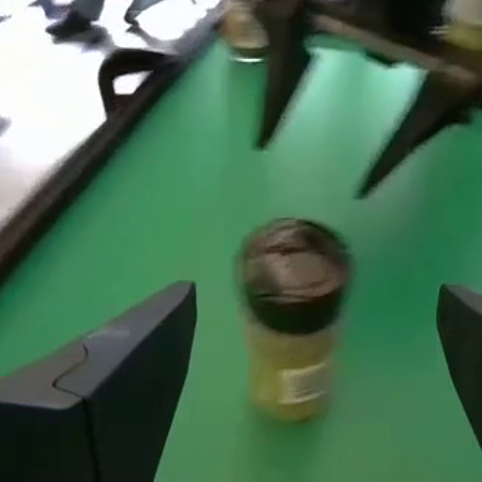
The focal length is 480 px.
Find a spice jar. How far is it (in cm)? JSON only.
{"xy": [295, 260], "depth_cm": 17.7}
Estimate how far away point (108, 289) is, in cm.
29.6
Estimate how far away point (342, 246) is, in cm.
18.3
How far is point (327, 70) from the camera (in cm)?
48.7
